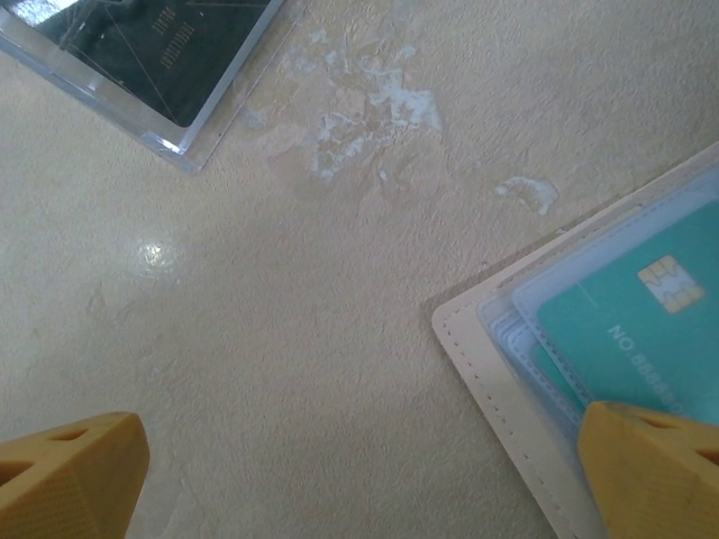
Checking the spot at (551,362) against the spot at (169,422), the farther from the camera turns out to be the spot at (169,422).
Checking the spot at (581,154) against the spot at (689,392), the farther from the camera turns out to be the spot at (581,154).
Checking the spot at (447,266) against the spot at (646,380), the farther from the camera turns out to be the spot at (447,266).
The spot at (622,453) has a depth from the camera of 0.08 metres.
Between the spot at (551,362) and the spot at (689,392), the distance is 0.03 metres.
Going straight from the spot at (622,453) to the spot at (646,380) covers 0.02 metres.
